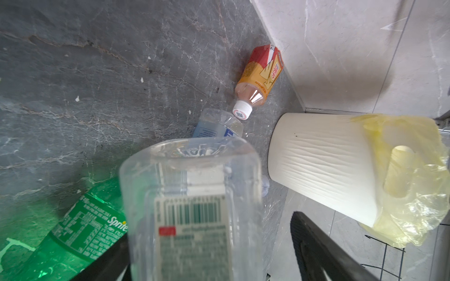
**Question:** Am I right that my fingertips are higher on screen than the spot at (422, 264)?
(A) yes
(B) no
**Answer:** A

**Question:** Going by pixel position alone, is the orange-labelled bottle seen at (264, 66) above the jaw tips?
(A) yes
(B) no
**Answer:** A

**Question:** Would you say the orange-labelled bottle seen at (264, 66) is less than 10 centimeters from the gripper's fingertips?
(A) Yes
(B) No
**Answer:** B

